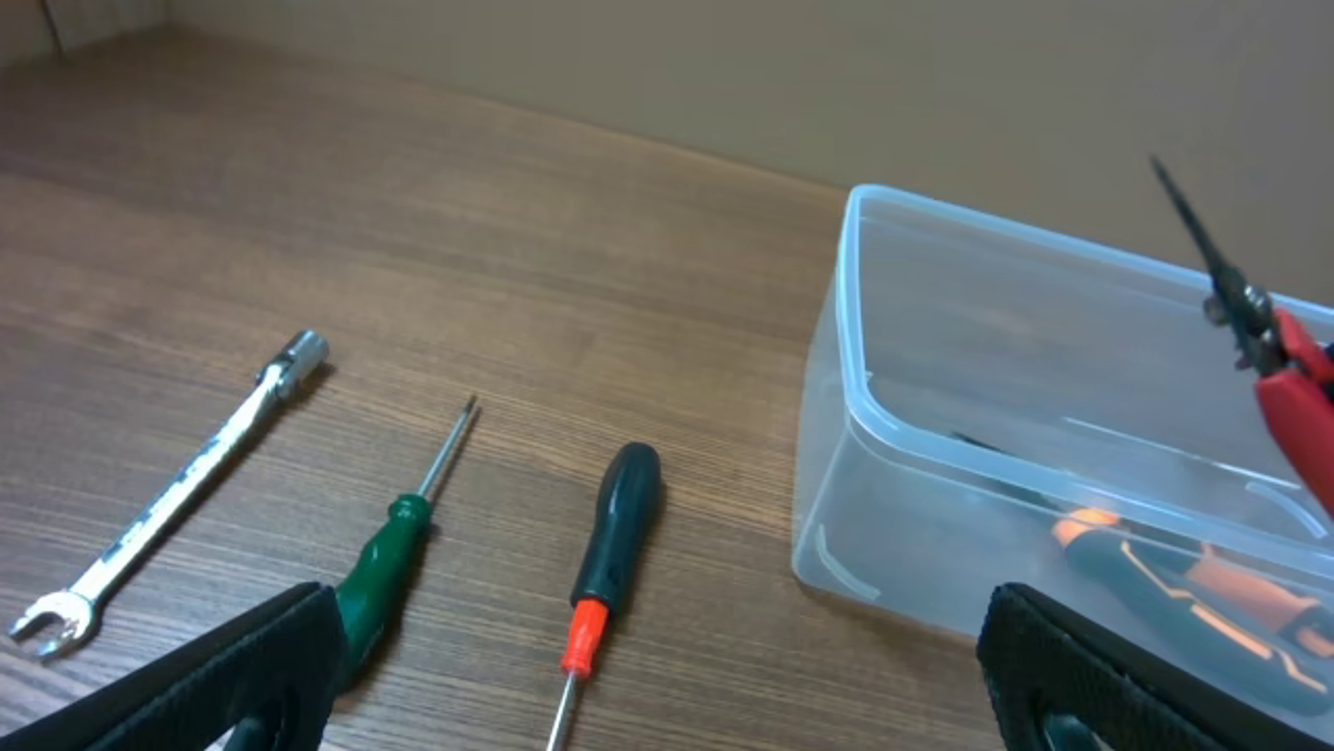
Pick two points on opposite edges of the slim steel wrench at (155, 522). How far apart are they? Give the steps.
Physical size ≈ 13.5 cm
Opposite edges: (60, 620), (327, 348)
Size in the image = √((327 - 60)² + (620 - 348)²) = 381 px
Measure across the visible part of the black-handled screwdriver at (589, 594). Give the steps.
Physical size ≈ 1.8 cm
Opposite edges: (572, 590), (622, 604)
Size in the image = √((622 - 572)² + (604 - 590)²) = 52 px
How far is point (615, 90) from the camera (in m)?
0.57
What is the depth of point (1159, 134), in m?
0.51
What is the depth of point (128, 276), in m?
0.33
